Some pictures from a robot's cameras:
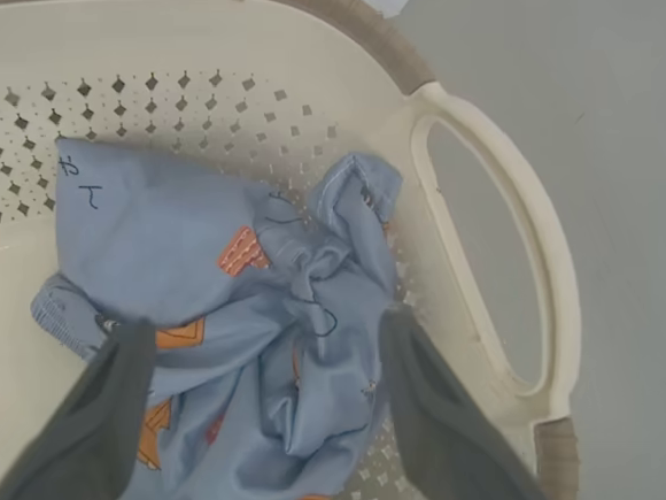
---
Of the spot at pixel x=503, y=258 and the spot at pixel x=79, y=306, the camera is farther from the spot at pixel x=503, y=258.
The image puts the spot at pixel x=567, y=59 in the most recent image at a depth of 42.5 cm.
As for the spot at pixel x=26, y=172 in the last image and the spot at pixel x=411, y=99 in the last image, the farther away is the spot at pixel x=26, y=172 in the last image.
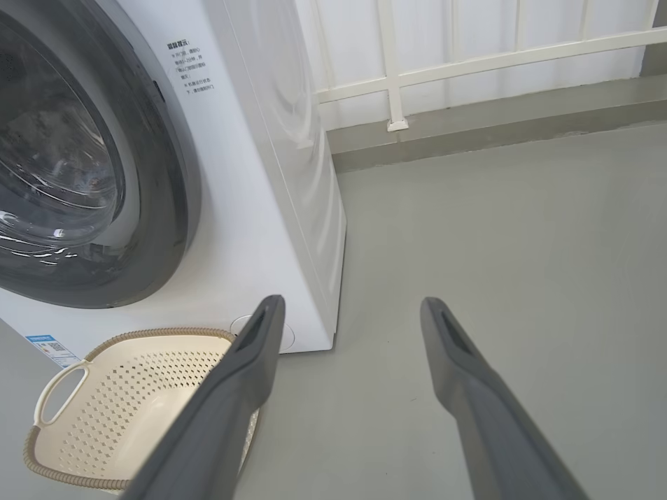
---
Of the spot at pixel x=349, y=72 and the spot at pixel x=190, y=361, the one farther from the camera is the spot at pixel x=349, y=72.
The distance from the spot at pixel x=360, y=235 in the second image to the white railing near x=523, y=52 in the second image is 74.0 cm.
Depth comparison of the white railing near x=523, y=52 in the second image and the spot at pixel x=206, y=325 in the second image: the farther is the white railing near x=523, y=52 in the second image.
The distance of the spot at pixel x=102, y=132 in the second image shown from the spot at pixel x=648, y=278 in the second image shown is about 79.8 cm.
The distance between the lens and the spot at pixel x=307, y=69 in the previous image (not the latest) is 20.9 cm.
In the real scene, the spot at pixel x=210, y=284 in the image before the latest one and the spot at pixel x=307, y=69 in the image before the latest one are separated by 8.9 cm, point to point.
